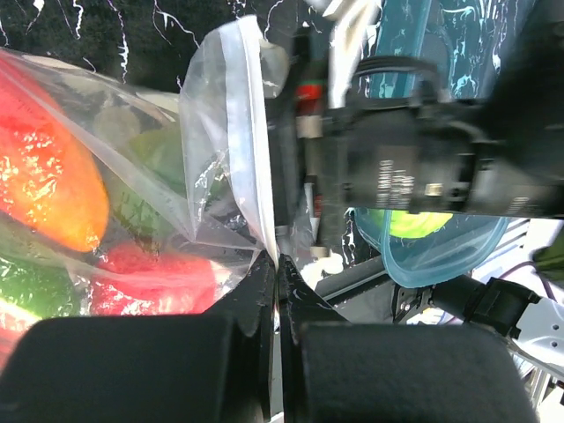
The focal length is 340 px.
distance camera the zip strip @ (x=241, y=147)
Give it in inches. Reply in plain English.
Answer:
Looking through the camera, the zip strip @ (x=241, y=147) is about 5.3 inches away.
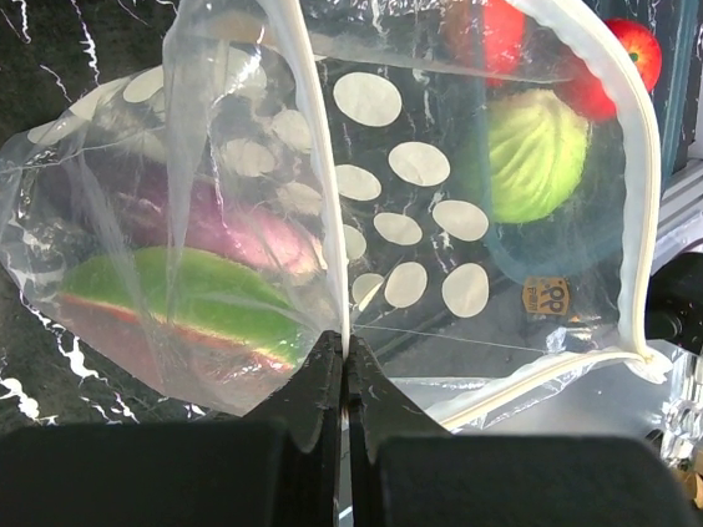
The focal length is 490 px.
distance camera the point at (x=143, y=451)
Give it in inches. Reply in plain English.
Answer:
Looking through the camera, the point at (x=143, y=451) is about 1.3 inches away.
